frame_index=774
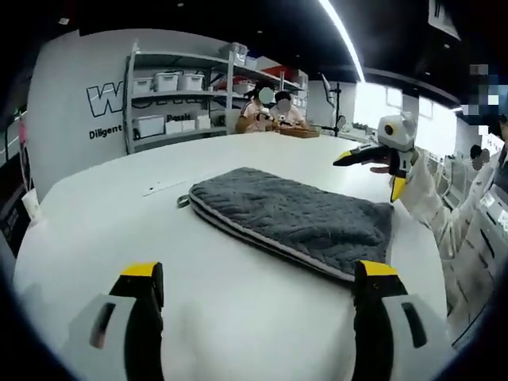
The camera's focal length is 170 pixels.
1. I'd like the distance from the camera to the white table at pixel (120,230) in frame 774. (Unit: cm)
I'd say 20 cm.
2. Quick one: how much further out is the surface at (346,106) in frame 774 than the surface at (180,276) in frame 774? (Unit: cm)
433 cm more distance.
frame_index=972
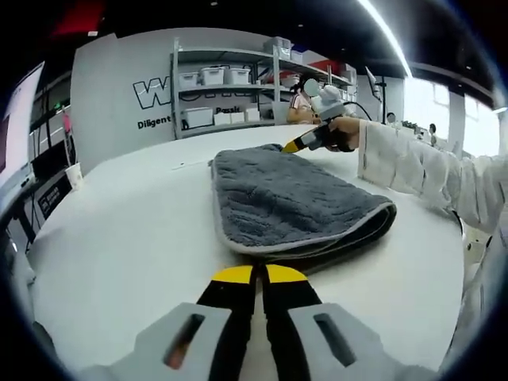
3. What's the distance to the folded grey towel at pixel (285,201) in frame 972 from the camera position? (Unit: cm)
Around 17 cm.
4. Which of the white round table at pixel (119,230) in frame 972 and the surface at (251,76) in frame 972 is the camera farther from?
The surface at (251,76) in frame 972, it's more distant.
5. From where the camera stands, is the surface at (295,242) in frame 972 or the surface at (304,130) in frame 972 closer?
I'd say the surface at (295,242) in frame 972.
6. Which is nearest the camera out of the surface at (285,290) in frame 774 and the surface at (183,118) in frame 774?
The surface at (285,290) in frame 774 is in front.
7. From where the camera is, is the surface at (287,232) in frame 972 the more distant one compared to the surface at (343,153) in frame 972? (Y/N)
N
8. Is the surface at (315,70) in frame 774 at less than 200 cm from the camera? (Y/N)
N
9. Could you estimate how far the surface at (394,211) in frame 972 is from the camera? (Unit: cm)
Approximately 14 cm.
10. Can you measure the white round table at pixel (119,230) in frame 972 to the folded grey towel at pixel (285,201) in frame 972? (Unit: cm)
Around 23 cm, point to point.
